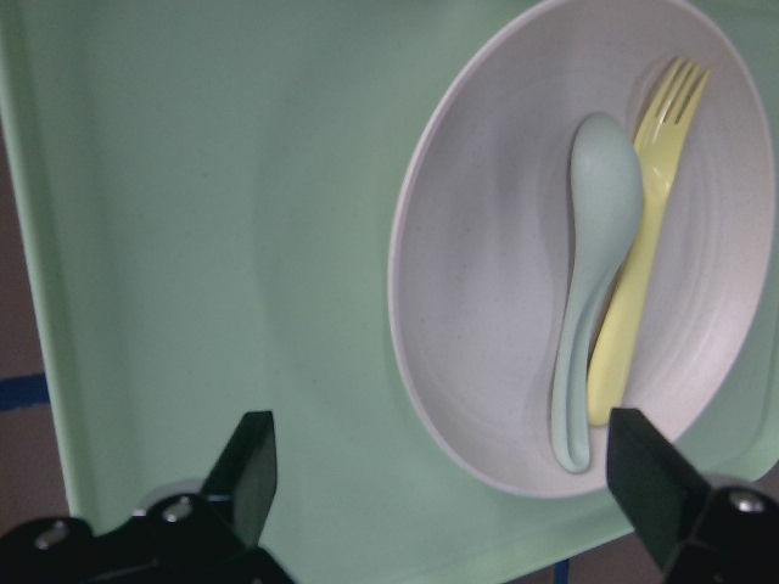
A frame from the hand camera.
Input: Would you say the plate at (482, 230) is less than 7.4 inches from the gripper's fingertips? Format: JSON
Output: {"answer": true}
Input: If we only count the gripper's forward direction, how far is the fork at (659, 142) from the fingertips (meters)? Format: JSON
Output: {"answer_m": 0.103}
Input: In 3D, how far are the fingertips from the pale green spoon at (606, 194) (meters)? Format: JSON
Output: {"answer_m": 0.117}
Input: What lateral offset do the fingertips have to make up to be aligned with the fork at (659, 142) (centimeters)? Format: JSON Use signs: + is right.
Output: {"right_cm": 9.6}
